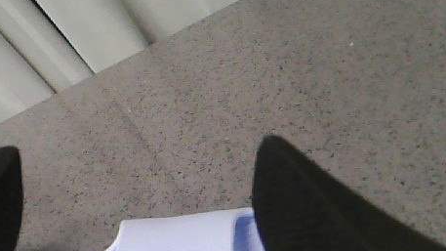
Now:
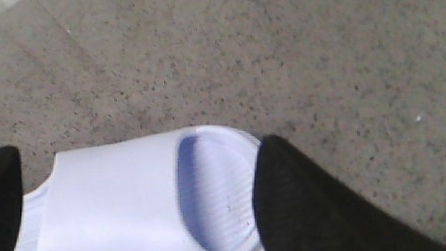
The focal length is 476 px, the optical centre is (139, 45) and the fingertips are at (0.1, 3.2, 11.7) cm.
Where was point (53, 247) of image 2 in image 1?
out of view
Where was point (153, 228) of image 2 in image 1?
out of view
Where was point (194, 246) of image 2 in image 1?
out of view
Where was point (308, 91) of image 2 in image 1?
[357, 182]
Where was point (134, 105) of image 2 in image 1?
[190, 185]
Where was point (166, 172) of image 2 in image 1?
[224, 246]
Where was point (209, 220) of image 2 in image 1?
out of view
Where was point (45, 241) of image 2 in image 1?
out of view
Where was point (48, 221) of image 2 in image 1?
out of view
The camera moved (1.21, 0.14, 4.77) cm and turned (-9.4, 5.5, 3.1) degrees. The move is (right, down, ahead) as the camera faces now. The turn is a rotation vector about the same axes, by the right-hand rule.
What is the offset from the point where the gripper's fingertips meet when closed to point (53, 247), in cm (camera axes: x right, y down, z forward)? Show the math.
In image 1: out of view, so can't triangulate
Depth by eye ≈ 25.0 cm
Right of the camera = (x - centre x) · depth / focal length = (53 - 139) · 25.0 / 476 = -4.5 cm
Down from the camera = (y - centre y) · depth / focal length = (247 - 45) · 25.0 / 476 = 10.6 cm
Offset = (right, down, depth) - fingertips = (-4.5, 10.6, 25.0) - (0.1, 3.2, 11.7) = (-4.6, 7.4, 13.3) cm
Is that point where the fingertips would close? no
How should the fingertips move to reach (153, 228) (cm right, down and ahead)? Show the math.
In image 1: out of view, so can't triangulate
Depth by eye ≈ 23.9 cm
Right of the camera = (x - centre x) · depth / focal length = (153 - 139) · 23.9 / 476 = 0.7 cm
Down from the camera = (y - centre y) · depth / focal length = (228 - 45) · 23.9 / 476 = 9.2 cm
Offset = (right, down, depth) - fingertips = (0.7, 9.2, 23.9) - (0.1, 3.2, 11.7) = (0.6, 6.0, 12.2) cm
Is that point where the fingertips would close? no
